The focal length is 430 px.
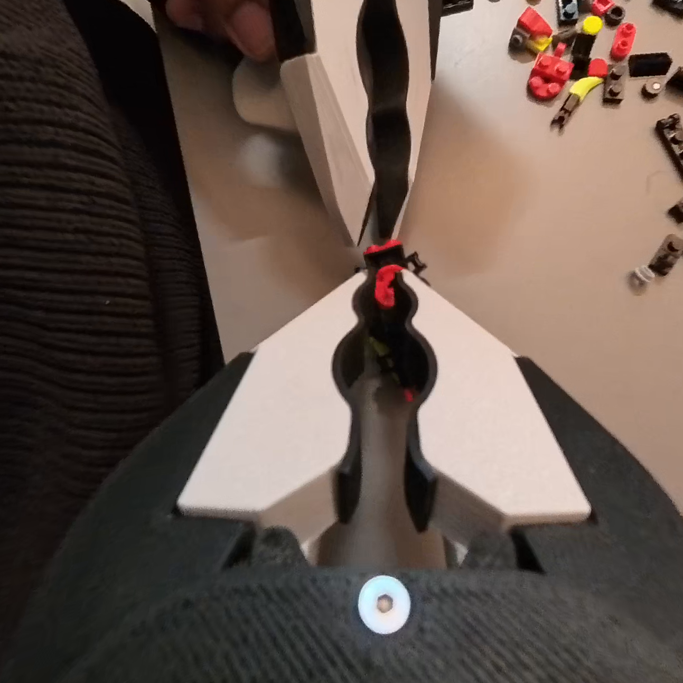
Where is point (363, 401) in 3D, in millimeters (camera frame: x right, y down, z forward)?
(11, 25, 184)

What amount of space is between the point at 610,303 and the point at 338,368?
0.138 m

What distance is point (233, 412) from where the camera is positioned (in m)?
0.084

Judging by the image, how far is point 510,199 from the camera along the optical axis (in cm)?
17.6

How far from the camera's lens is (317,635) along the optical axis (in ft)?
0.165

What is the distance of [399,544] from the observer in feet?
0.587

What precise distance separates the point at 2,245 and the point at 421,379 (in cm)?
12.9

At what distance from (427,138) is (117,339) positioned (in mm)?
149

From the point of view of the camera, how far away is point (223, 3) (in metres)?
0.133

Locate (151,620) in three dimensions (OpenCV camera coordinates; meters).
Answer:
(-0.021, 0.031, 0.054)

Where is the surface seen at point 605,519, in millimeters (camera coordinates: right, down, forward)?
(39, 26, 61)

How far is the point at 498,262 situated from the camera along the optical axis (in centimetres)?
17.6

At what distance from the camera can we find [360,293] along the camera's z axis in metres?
0.117

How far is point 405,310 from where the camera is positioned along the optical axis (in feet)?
0.395

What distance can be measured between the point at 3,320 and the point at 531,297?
0.186 m

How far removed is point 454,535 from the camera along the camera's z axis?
0.074 meters
